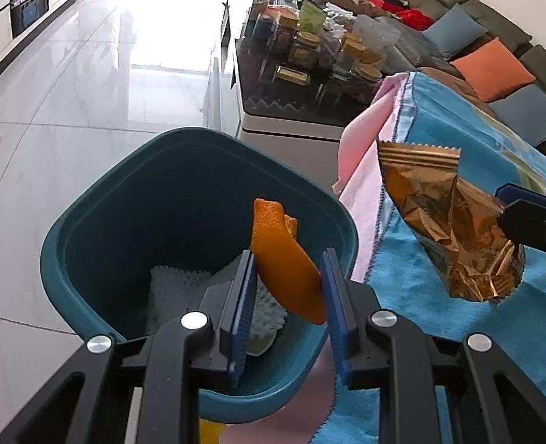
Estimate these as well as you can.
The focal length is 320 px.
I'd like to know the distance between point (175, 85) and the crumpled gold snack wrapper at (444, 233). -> Around 159.1 cm.
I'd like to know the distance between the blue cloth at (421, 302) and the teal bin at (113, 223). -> Around 22.6 cm.
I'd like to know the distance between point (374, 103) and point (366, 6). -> Around 213.4 cm.
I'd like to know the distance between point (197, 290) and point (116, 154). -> Around 97.5 cm.
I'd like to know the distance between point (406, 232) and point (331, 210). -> Around 7.4 cm.
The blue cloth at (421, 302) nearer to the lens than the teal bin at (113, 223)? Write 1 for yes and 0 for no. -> 1
